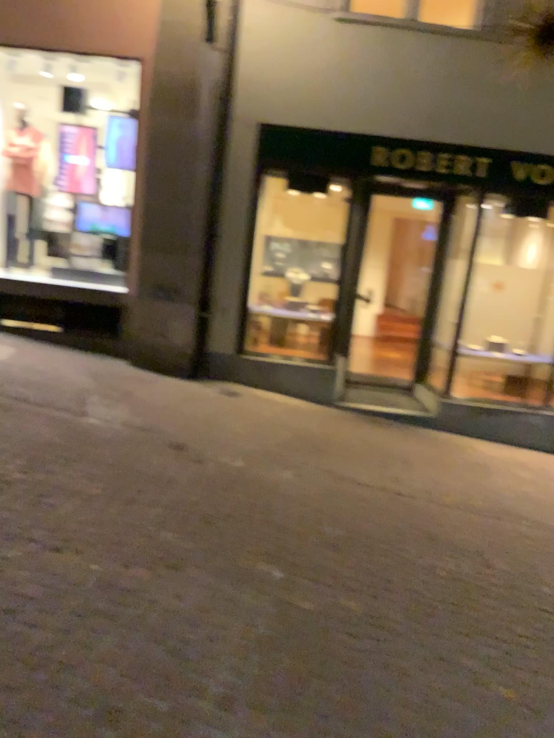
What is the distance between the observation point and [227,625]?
7.86 feet

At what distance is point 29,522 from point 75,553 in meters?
0.35

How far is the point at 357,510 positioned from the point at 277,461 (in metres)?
0.92

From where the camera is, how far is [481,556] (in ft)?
12.4

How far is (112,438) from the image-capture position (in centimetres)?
439

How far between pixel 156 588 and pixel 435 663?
1178 millimetres

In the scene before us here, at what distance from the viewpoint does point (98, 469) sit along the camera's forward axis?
12.2 feet

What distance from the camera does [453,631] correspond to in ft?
9.22

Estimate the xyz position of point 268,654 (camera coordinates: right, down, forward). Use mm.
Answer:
(-28, 1078, 2277)

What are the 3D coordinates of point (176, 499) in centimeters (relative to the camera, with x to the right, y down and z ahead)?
(-57, 79, 357)

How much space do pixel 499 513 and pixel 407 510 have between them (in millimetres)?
857

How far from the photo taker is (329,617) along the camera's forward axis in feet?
8.72

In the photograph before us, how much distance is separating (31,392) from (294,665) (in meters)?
3.44

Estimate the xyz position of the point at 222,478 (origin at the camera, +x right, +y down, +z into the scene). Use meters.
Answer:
(-0.36, 0.78, 4.12)

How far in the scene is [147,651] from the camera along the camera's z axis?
6.96 ft

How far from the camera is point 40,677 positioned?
1869 mm

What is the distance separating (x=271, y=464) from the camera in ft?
15.4
